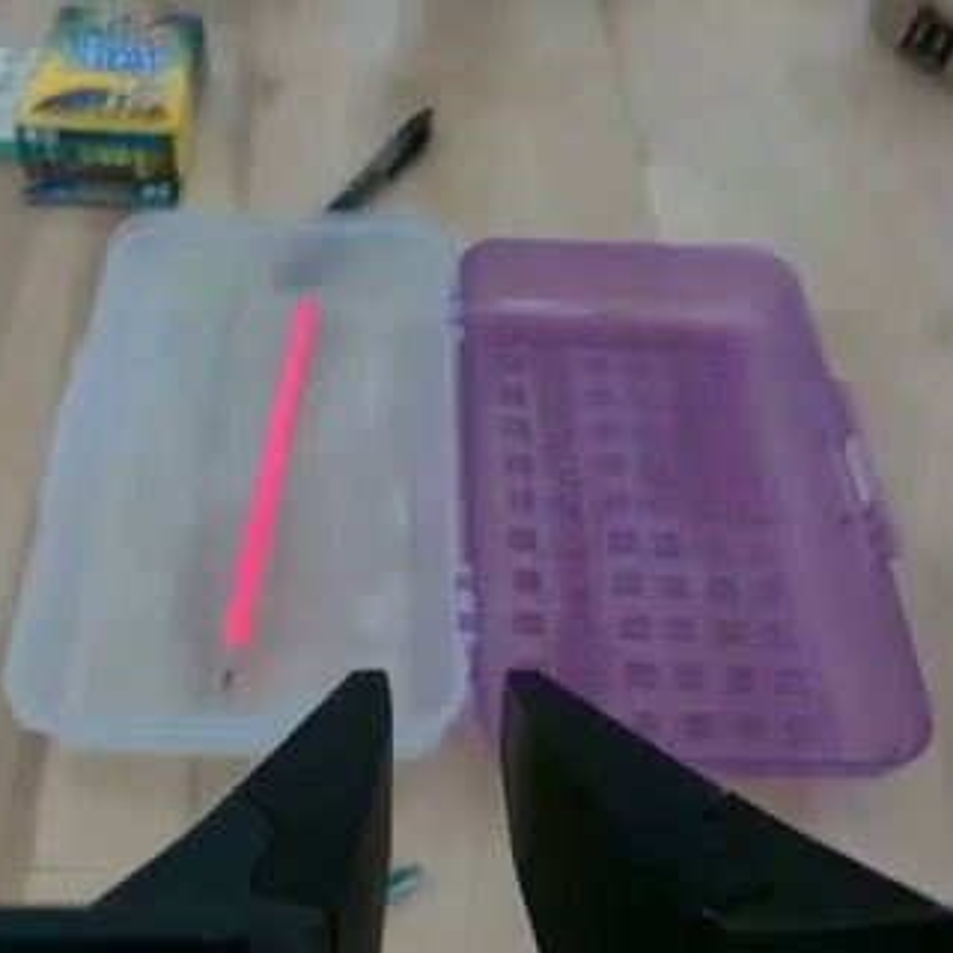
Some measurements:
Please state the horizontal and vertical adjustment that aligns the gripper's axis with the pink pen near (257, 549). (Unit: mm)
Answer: In the end effector's frame, pointing the fingers straight at the pink pen near (257, 549) calls for a shift of 43 millimetres left and 65 millimetres down.
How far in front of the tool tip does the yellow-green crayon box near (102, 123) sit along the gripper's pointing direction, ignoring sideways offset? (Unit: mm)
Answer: That'd be 366 millimetres.
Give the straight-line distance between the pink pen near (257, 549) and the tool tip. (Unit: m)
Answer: The fingertips are 0.230 metres from the pink pen near (257, 549).
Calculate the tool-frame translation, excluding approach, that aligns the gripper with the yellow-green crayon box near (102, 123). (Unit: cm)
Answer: In the gripper's frame, pointing the fingers straight at the yellow-green crayon box near (102, 123) calls for a shift of 12.0 centimetres left and 7.9 centimetres up.
